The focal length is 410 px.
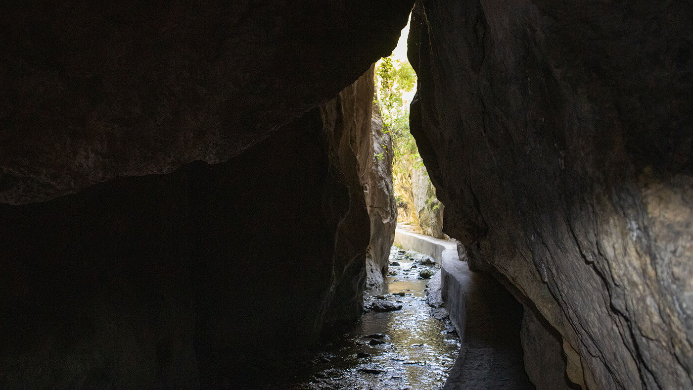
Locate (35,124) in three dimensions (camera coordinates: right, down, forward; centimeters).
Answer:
(-191, -43, 254)

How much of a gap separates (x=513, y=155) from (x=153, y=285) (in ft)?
11.6

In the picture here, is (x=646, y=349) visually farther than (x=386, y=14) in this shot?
No

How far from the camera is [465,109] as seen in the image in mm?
2915

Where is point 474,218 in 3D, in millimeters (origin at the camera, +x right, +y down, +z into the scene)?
(1068, 196, 3469)

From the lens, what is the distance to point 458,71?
2.84 meters

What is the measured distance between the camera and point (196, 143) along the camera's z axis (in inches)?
115

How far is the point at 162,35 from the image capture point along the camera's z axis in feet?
8.30

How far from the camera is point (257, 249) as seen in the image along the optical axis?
203 inches

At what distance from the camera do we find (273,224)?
5214 millimetres

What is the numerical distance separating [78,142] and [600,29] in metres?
2.85

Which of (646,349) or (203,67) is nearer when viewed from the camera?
(646,349)

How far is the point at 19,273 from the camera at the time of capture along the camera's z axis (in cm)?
340

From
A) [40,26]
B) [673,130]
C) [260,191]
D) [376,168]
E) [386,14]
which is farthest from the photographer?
[376,168]

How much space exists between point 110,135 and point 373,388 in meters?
3.59

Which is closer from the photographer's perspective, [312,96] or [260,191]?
[312,96]

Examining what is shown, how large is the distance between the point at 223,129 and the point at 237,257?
2.45m

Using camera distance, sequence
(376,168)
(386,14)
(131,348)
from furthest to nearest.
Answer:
1. (376,168)
2. (131,348)
3. (386,14)

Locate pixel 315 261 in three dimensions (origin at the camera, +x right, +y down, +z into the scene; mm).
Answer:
(-416, 888, 5535)

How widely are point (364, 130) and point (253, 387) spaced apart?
5.89m

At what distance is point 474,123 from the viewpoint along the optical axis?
2819 millimetres

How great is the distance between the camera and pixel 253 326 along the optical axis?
16.8ft

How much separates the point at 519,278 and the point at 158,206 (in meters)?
3.39
